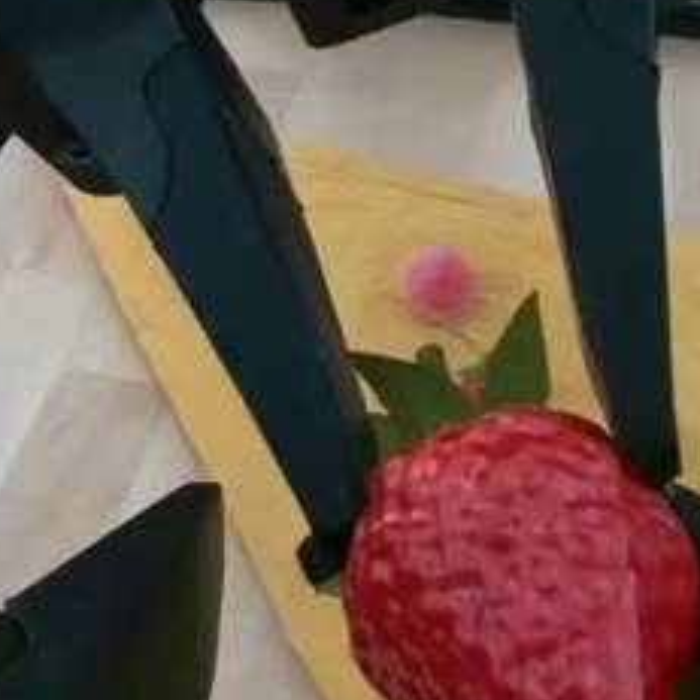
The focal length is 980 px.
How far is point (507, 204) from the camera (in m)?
0.441
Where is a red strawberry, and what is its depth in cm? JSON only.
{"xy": [525, 583], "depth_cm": 7.8}
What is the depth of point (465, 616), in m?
0.078
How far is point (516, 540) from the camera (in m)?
0.079
